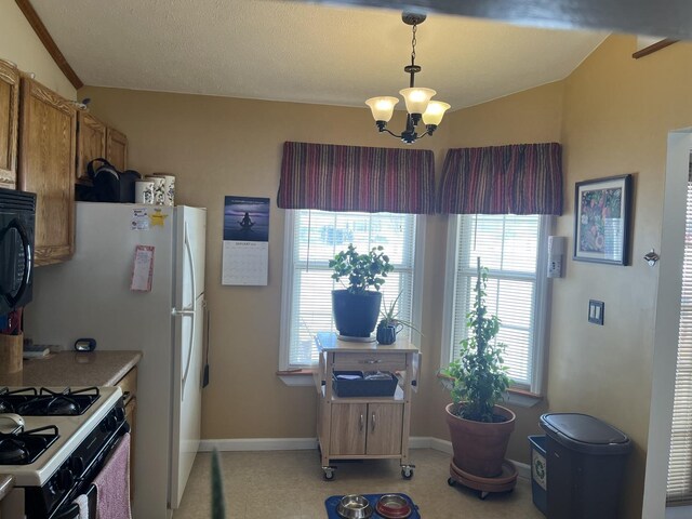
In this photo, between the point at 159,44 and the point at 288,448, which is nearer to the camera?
the point at 159,44

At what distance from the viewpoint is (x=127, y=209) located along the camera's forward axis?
261 centimetres

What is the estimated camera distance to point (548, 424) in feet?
8.89

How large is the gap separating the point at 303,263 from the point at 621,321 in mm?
2001

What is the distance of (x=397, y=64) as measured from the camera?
10.2 ft

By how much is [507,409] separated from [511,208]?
1287mm

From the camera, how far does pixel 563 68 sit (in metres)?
3.12

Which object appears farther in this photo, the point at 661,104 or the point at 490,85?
the point at 490,85

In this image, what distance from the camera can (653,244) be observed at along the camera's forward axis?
97.5 inches

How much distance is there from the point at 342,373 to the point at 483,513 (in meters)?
1.16

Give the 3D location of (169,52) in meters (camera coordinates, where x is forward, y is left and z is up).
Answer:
(2.99, 1.01, 1.18)

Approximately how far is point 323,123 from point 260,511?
2.46m

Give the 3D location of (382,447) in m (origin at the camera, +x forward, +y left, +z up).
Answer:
(3.28, -0.23, -1.17)

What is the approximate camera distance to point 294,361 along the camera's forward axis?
372cm

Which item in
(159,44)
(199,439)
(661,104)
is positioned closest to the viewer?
(661,104)

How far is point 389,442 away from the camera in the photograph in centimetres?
328

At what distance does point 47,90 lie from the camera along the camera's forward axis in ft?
7.32

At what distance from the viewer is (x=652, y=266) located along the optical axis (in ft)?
8.13

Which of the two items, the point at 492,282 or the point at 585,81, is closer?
the point at 585,81

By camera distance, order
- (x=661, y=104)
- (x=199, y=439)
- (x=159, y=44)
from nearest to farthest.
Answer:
(x=661, y=104) < (x=159, y=44) < (x=199, y=439)

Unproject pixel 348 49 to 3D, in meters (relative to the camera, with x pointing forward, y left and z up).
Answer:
(2.96, -0.02, 1.19)

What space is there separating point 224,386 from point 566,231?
8.05 ft

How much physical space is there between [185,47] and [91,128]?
0.69 m
